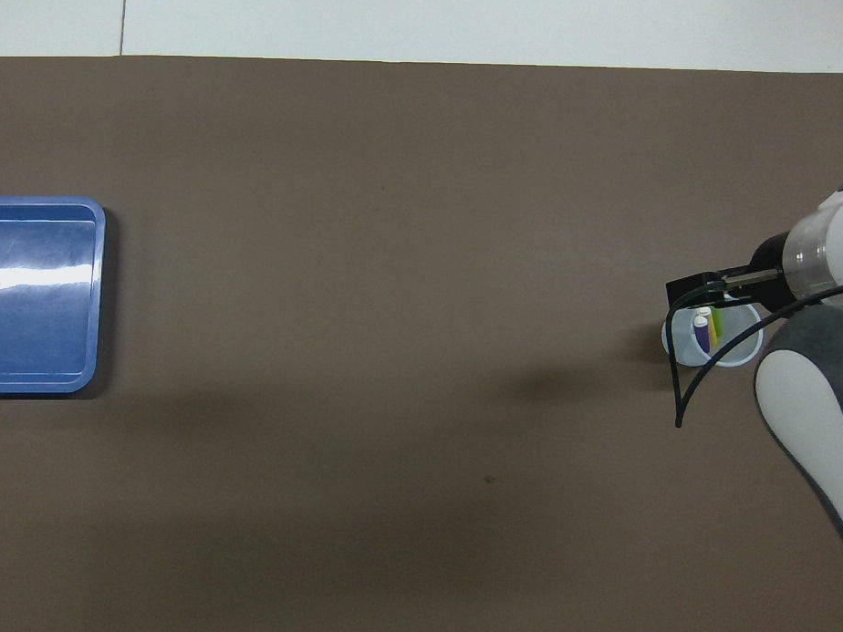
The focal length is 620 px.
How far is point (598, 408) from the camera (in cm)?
86.3
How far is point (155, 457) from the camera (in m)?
0.848
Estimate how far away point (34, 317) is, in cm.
86.3
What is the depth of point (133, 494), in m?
0.838
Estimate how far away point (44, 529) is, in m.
0.823
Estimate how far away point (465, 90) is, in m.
0.932
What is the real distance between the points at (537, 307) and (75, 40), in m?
0.790
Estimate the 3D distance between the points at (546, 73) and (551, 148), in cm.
11.5
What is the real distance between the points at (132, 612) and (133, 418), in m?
0.250
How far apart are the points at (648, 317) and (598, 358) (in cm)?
9.5
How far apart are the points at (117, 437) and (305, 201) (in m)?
0.417
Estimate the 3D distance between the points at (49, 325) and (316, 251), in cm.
38.0
